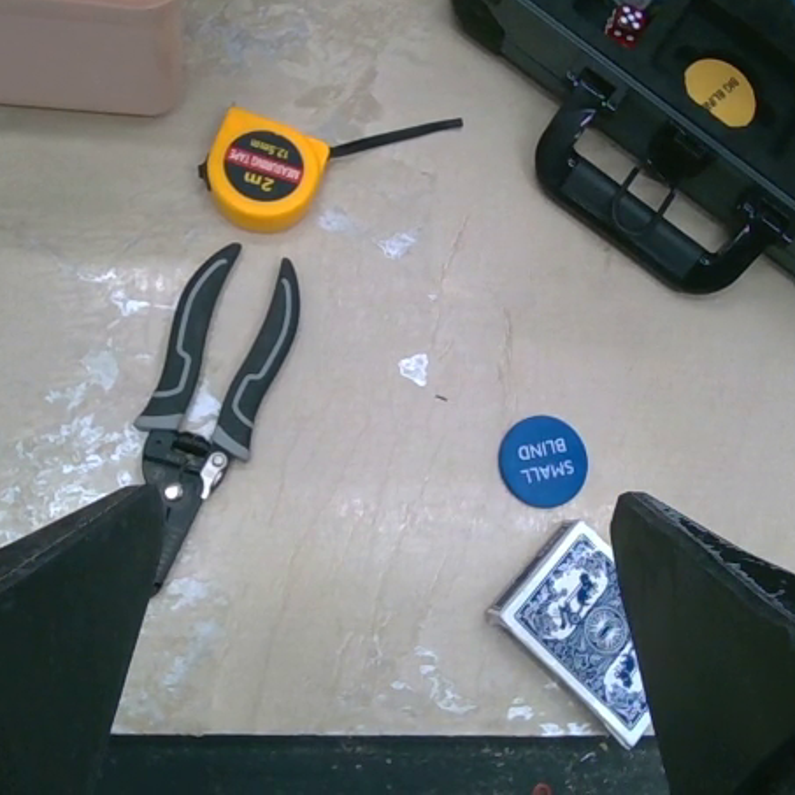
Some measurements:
Prompt: Quick check: fingertips to the handle at (281, 320), along the approach axis, how far?
Response: Looks like 19 centimetres.

Prompt: What lateral offset do the fingertips have to make up to be aligned with the handle at (281, 320)?
Response: 6 centimetres left, more or less.

Prompt: Quick sanity check: is the black case at (788, 176) closer than 81 centimetres to the end effector tips?
Response: yes

Prompt: Suppose you drive the end effector forward by 8.3 centimetres. Would you still come up short of the round blue disc at (541, 457)?
Response: yes

Prompt: My fingers vs the round blue disc at (541, 457): how far apart, left to right?
Response: Roughly 7 centimetres right.

Prompt: The yellow tape measure at (262, 171): how far in front of the fingers, along the direction the hand points?
Response: Roughly 26 centimetres.

Prompt: Does reaching the yellow tape measure at (262, 171) mean moving the hand left or right?
Response: Confirmed: left.

